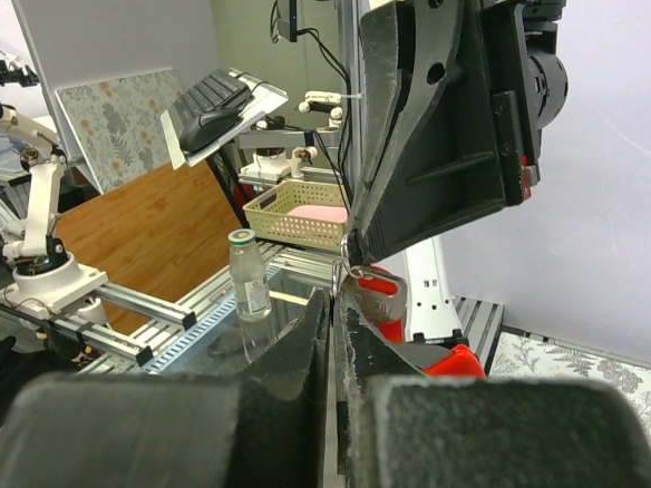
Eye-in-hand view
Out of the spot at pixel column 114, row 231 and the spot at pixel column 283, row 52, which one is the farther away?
the spot at pixel column 283, row 52
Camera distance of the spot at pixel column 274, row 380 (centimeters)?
approximately 7cm
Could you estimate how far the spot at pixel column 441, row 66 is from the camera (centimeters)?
approximately 17cm
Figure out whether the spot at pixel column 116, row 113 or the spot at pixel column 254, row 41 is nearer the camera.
the spot at pixel column 116, row 113
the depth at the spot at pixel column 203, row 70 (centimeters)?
approximately 254cm
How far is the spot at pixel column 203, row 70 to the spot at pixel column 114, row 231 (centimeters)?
approximately 117cm
